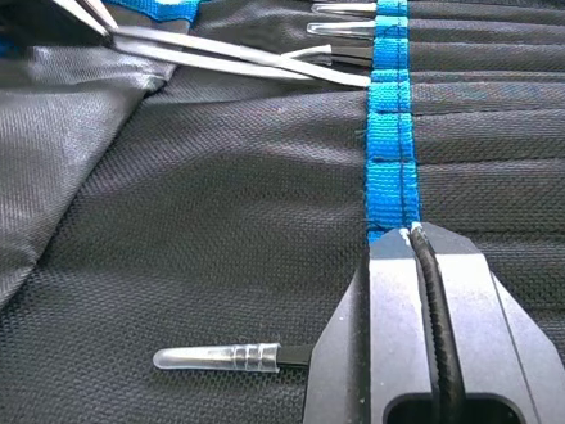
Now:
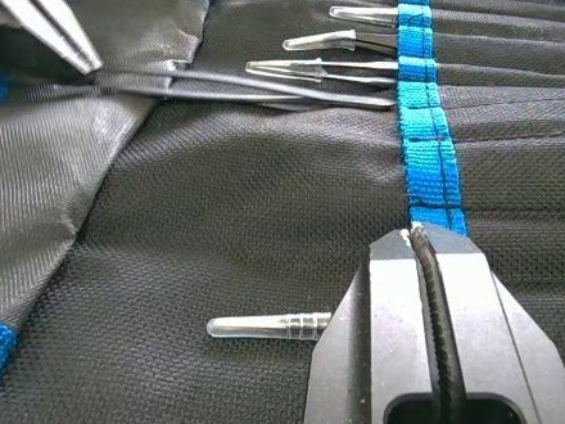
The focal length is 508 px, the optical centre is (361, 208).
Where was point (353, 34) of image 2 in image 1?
[329, 48]
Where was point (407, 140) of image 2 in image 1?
[370, 161]
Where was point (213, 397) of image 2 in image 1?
out of view
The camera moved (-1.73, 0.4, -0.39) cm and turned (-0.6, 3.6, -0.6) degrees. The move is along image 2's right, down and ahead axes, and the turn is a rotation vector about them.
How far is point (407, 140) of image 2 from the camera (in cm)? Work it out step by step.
Match in image 1: (370, 161)
Lens distortion: small
Corrected for the turn = (370, 161) rotated by (0.6, -3.6, 0.6) degrees = (339, 156)
Disparity in x = 339 - 407 = -68 px
Pixels from centre = 339 - 361 = -22 px
Depth = (focal length × move right - pixels from centre × move ahead) / disparity = (508 × (-1.73) - (-22) × (-0.39)) / (-68) = (-878.84 - 8.58) / (-68) = -887.42 / (-68) = 13.1 cm
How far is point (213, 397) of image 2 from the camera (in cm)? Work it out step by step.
Match in image 1: out of view, so can't triangulate
Depth by eye ≈ 9.8 cm
